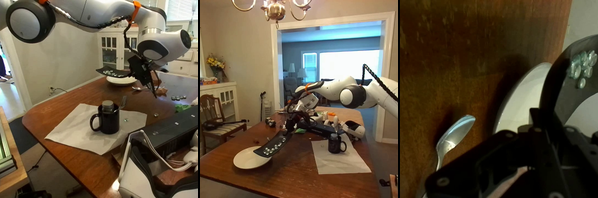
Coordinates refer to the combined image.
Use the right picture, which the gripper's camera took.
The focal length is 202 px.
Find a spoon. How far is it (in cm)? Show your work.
Position in the image: (458, 132)
Edge pixels: (437, 157), (470, 115)
Span in pixels = sqrt((470 - 437)^2 + (157 - 115)^2) = 53 px
True span: about 6.5 cm
Depth = focal length * true span / span in pixels = 202 * 6.5 / 53 = 24.8 cm
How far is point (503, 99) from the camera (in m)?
0.306
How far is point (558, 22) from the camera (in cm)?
40.0
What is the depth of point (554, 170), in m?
0.084
